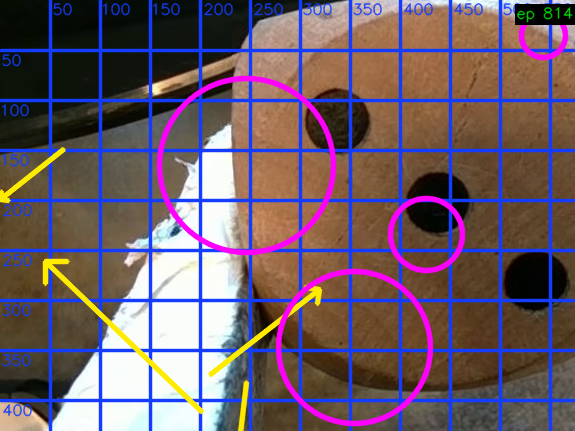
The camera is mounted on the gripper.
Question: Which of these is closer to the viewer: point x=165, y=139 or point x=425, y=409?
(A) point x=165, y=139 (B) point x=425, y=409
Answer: B

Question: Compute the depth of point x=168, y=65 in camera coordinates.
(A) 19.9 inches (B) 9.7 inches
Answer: B

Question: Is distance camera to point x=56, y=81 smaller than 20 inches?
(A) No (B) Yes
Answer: B

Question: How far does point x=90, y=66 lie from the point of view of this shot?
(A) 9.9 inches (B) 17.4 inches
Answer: A

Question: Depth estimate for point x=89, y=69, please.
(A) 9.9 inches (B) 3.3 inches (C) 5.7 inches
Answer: A

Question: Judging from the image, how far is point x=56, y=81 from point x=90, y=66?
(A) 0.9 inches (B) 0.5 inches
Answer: B

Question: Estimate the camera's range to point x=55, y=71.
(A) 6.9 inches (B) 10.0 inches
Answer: B

